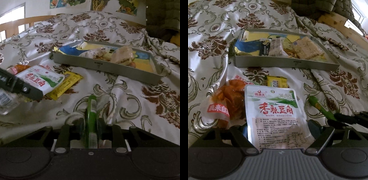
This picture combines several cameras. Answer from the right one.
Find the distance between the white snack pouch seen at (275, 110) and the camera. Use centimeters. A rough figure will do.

14 centimeters

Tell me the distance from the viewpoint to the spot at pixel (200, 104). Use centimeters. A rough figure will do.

12 centimeters

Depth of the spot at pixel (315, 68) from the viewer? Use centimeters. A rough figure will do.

31 centimeters

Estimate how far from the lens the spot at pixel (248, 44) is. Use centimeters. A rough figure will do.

34 centimeters

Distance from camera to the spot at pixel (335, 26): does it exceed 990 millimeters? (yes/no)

No

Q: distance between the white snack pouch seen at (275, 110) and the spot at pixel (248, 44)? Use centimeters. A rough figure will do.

30 centimeters

